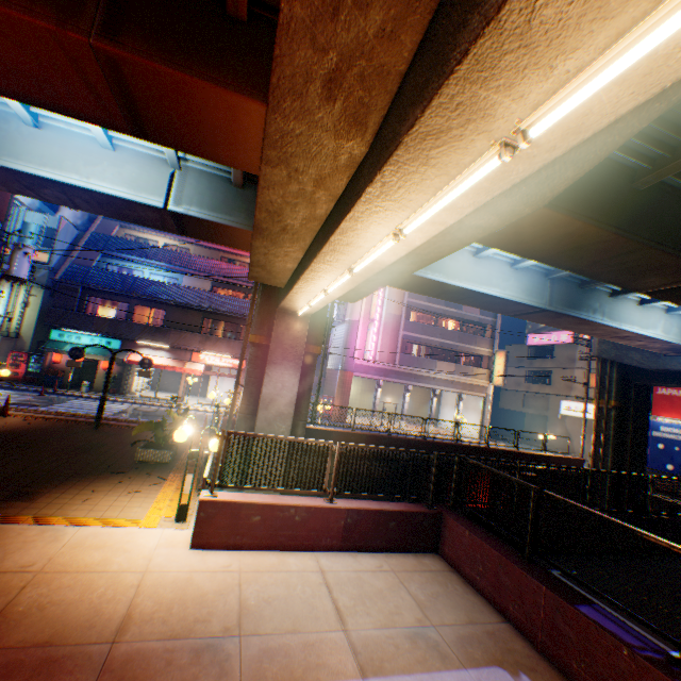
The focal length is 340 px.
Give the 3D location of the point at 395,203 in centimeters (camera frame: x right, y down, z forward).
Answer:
(78, -194, 484)

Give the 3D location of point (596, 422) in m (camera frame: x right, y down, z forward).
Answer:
(16.23, 5.23, 21.59)

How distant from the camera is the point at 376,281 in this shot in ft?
35.4

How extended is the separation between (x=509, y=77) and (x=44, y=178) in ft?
37.9

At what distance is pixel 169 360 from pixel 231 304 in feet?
20.3

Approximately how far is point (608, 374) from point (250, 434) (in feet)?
77.1

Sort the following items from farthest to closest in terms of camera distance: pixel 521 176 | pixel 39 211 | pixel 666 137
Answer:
pixel 39 211 → pixel 666 137 → pixel 521 176

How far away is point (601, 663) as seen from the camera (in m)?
4.43

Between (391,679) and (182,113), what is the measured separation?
895 cm

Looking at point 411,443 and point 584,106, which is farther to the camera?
point 411,443

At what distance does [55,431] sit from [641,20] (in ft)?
56.7

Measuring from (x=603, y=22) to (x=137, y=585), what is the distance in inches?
322

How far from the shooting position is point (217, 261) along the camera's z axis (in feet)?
96.2

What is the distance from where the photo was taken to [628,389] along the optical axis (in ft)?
69.4

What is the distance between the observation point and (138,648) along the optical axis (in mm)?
4168

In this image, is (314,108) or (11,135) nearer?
(314,108)

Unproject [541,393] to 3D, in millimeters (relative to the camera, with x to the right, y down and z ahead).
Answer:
(23323, 6125, 39594)

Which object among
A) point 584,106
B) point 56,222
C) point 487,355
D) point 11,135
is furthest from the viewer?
point 487,355

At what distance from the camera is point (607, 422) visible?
21.2m

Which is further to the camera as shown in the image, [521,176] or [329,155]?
[329,155]

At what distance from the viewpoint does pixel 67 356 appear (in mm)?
24703

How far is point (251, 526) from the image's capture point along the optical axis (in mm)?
6793

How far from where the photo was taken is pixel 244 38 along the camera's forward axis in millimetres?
5352
